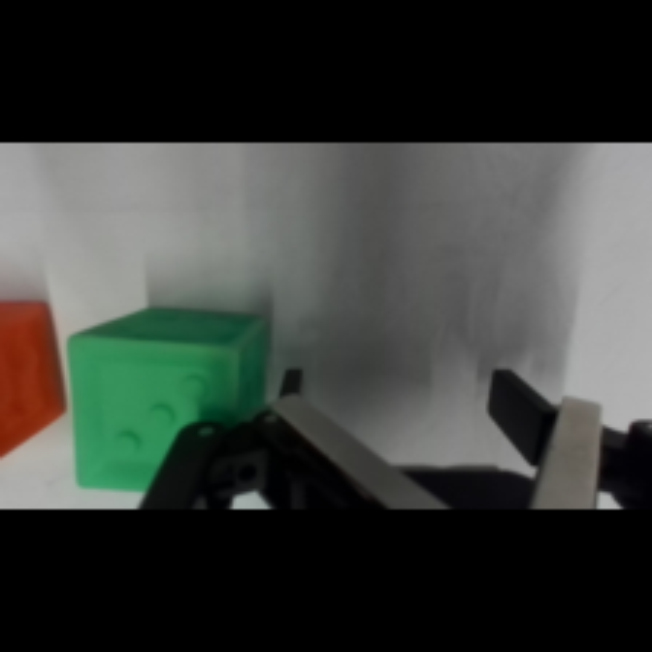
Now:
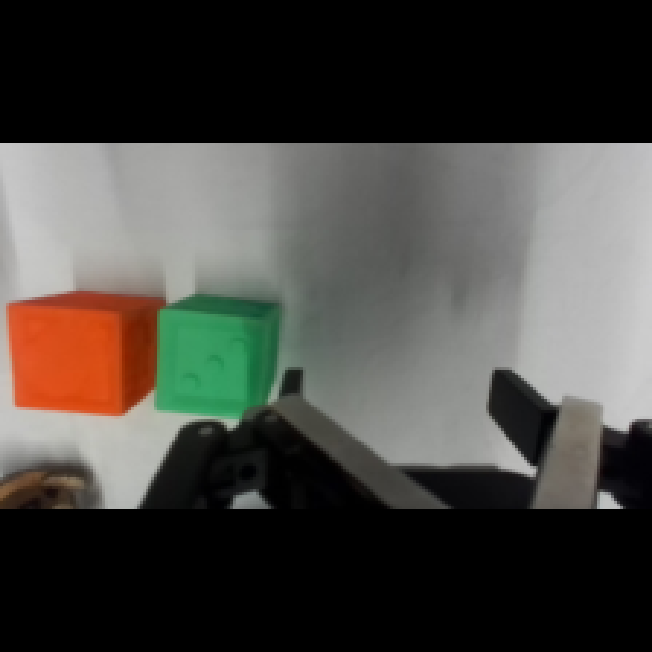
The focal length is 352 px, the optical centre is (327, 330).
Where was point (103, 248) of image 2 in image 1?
out of view
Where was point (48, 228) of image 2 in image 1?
out of view
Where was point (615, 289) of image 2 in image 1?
[638, 299]
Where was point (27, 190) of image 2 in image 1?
out of view
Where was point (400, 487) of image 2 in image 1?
on the gripper
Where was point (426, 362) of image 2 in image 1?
[380, 397]
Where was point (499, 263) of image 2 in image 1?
[479, 262]
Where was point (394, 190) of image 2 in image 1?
[329, 157]
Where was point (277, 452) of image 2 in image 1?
on the gripper
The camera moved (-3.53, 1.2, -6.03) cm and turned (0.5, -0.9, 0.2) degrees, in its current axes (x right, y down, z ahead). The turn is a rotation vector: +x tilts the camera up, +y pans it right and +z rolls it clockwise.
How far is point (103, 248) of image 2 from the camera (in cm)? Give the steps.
Match in image 1: out of view, so can't triangulate
Estimated depth: about 20.3 cm
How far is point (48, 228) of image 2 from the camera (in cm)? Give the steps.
Match in image 1: out of view, so can't triangulate
Estimated depth: about 20.0 cm
